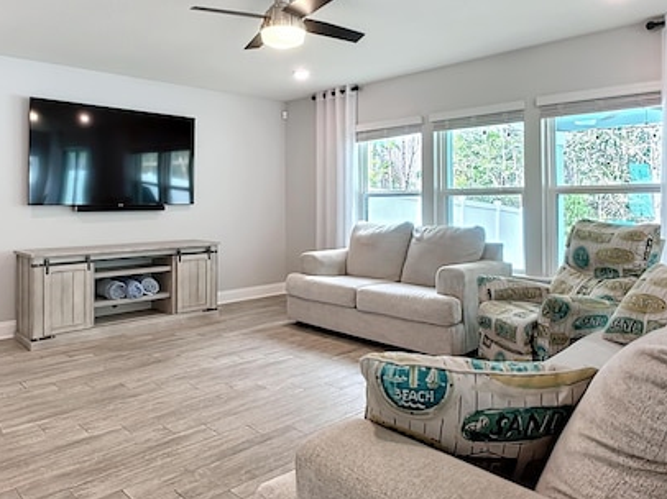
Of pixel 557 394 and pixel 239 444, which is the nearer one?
pixel 557 394

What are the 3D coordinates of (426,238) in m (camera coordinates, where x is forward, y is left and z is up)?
(4.60, -0.81, 0.11)

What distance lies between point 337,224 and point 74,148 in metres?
2.81

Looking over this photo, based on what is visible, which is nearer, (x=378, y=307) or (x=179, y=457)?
(x=179, y=457)

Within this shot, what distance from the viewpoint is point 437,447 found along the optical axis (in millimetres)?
1078

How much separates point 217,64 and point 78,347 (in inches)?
107

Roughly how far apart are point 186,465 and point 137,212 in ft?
11.2

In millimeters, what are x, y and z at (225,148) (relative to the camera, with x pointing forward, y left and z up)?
(5847, 1277, 1203)

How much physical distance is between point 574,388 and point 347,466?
47 centimetres

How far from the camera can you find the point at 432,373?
1.07 meters

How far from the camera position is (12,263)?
4.39 meters

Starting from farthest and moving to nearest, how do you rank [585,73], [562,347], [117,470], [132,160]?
[132,160] → [585,73] → [562,347] → [117,470]

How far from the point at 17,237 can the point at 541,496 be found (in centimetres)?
473

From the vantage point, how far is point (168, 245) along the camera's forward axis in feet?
16.0

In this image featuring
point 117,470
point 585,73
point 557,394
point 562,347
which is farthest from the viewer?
point 585,73

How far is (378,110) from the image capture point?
5.38m

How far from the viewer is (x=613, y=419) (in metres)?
0.87

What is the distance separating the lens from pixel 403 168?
5372 millimetres

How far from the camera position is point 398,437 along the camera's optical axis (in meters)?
1.10

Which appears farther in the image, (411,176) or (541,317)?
(411,176)

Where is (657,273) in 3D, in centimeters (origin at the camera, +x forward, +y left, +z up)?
(250, -151, -10)

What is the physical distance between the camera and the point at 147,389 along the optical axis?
323 cm

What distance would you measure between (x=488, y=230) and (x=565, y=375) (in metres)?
3.85
